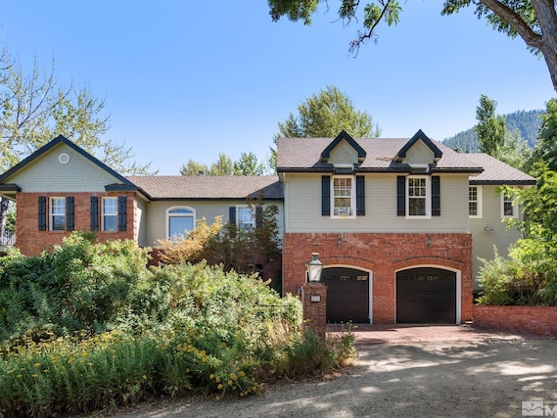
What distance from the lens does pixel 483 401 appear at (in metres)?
6.23

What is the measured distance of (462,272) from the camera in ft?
52.5

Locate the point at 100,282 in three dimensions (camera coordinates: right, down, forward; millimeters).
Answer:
(-4891, 2013, 11042)

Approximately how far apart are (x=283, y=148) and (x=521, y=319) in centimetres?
1081

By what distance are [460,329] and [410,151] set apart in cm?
678

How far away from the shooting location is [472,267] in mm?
16739

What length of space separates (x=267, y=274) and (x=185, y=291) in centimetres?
747

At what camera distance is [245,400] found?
254 inches

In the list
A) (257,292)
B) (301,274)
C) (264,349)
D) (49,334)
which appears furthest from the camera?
(301,274)

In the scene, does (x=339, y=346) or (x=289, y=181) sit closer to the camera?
(x=339, y=346)

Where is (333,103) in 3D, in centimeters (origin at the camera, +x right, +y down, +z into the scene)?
(457, -886, 3419)

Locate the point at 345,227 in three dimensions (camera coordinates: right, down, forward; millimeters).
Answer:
(2588, 723, 15939)

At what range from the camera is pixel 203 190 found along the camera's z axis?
2041 centimetres

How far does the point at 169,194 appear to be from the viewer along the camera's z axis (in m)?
19.8

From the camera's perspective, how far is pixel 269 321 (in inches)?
380

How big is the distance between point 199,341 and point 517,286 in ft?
37.2

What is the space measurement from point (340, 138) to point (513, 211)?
9.07m

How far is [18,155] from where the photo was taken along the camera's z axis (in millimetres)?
23813

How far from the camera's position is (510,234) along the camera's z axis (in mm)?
18523

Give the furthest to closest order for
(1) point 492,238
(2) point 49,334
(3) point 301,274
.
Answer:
(1) point 492,238 → (3) point 301,274 → (2) point 49,334

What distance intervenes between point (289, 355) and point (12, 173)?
51.7 feet

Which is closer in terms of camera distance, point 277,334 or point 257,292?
point 277,334

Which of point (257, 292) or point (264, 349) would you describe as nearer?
point (264, 349)
